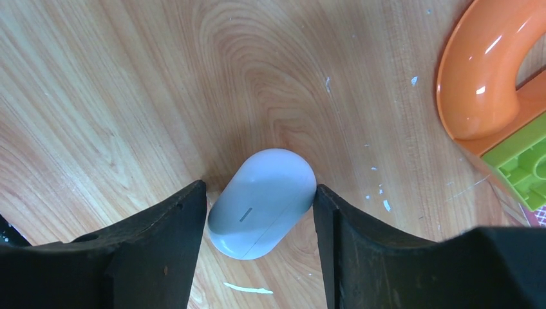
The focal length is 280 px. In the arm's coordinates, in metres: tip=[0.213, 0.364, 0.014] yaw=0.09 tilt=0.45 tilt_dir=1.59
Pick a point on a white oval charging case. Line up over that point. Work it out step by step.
White oval charging case: pixel (261, 203)
Where the gripper would land: (259, 186)
Offset right in the picture ≈ 0.000 m
Offset up in the picture ≈ 0.004 m
Picture right, in the arm's axes = (cos(yaw), sin(yaw)) = (cos(0.09), sin(0.09)) = (0.996, 0.090)
Picture up, in the arm's axes = (-sin(yaw), cos(yaw)) = (-0.090, 0.996)
Move = offset right × picture right + offset up × picture up = 0.000 × (0.996, 0.090) + 0.004 × (-0.090, 0.996) = (0.000, 0.004) m
Goal = tip + move = (0.213, 0.364) + (0.000, 0.004) = (0.213, 0.368) m
Length of the move = √(0.000² + 0.004²) = 0.004 m
Lined up before the move (within 0.02 m)? 0.004 < 0.02, so yes
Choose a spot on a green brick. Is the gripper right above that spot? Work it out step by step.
Green brick: pixel (524, 167)
Where the gripper would land: (259, 186)
Offset right in the picture ≈ 0.109 m
Offset up in the picture ≈ 0.024 m
Picture right, in the arm's axes = (cos(yaw), sin(yaw)) = (cos(0.09), sin(0.09)) = (0.996, 0.090)
Picture up, in the arm's axes = (-sin(yaw), cos(yaw)) = (-0.090, 0.996)
Move = offset right × picture right + offset up × picture up = 0.109 × (0.996, 0.090) + 0.024 × (-0.090, 0.996) = (0.106, 0.034) m
Goal = tip + move = (0.213, 0.364) + (0.106, 0.034) = (0.319, 0.398) m
Length of the move = √(0.106² + 0.034²) = 0.111 m
Lined up (within 0.02 m)? 0.111 ≥ 0.02, so no
